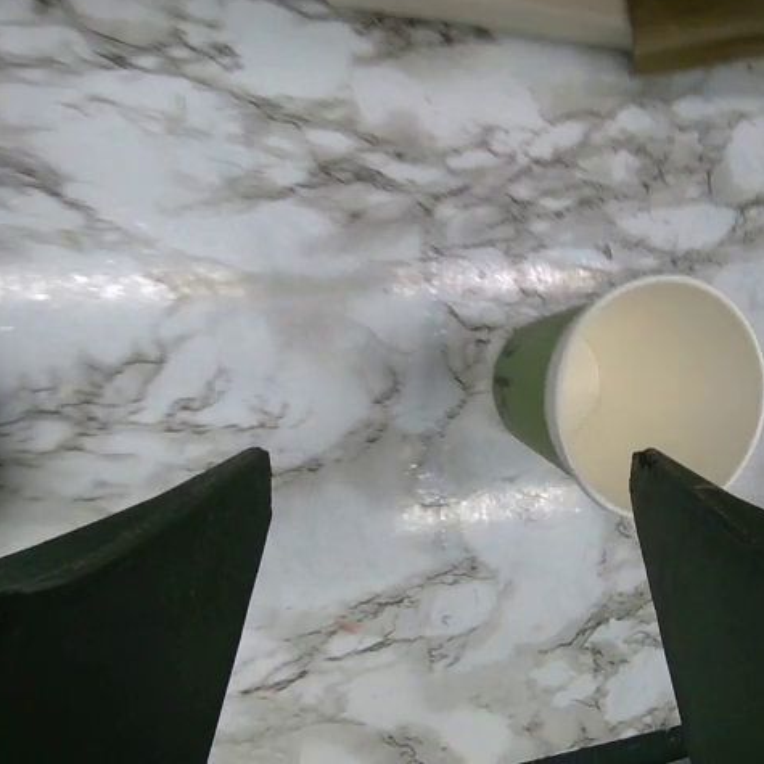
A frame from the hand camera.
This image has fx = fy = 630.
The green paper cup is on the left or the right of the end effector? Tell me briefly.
Right.
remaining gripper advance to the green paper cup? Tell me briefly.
Close to 9.1 centimetres.
